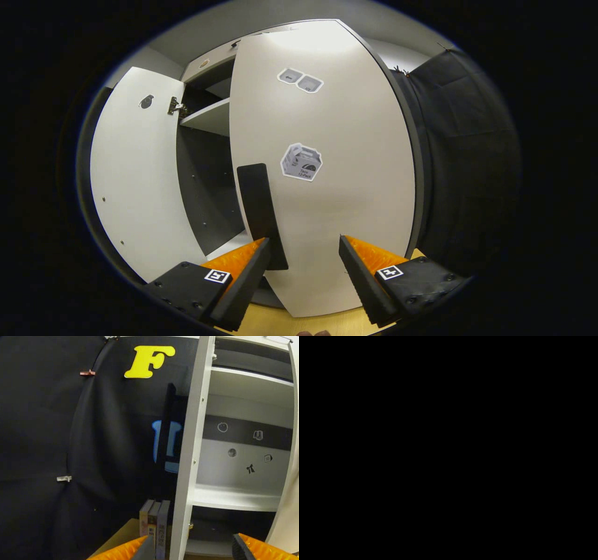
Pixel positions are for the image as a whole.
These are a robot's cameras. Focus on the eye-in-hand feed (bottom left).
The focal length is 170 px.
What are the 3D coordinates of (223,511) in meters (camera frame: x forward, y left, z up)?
(0.605, -0.303, -0.307)

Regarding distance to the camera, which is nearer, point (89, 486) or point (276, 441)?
point (276, 441)

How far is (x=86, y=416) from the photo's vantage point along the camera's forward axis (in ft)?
2.978

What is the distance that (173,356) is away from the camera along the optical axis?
2.988 ft

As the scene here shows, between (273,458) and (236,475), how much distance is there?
0.189 metres

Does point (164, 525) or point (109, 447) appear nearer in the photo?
point (164, 525)

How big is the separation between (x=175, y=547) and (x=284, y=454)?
66.8 cm

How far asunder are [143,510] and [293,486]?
0.481 metres

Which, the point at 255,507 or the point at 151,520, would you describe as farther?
the point at 151,520

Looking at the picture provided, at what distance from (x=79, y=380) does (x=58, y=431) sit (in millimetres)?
349

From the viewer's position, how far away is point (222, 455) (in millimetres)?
638

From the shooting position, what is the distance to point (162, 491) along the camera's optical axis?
2.835 feet

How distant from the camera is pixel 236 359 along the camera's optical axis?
531 mm

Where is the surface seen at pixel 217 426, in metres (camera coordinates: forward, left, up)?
(0.650, -0.280, 0.105)

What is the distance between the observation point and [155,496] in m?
0.874

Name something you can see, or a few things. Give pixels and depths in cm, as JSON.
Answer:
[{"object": "white cabinet", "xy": [249, 387], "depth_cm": 48.6}]

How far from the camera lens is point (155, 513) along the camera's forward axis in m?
0.529

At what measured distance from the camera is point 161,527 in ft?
1.671
